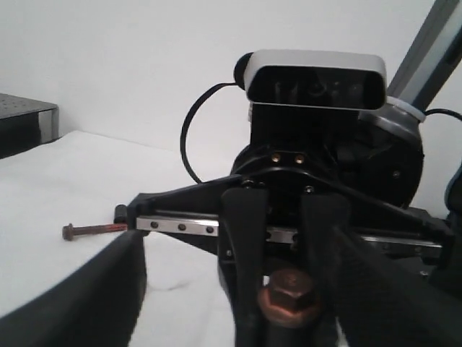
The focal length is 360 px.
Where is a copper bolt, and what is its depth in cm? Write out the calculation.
Location: (289, 301)
Endpoints: (277, 271), (299, 327)
Apparent size = √((299 − 277)² + (327 − 271)²) = 60 px
True size ≈ 1.9 cm
Depth = focal length × true size ÷ apparent size = 360 × 1.9 ÷ 60 = 11.4 cm
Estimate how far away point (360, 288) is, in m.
0.093
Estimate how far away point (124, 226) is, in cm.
46.4
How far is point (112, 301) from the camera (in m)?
0.090
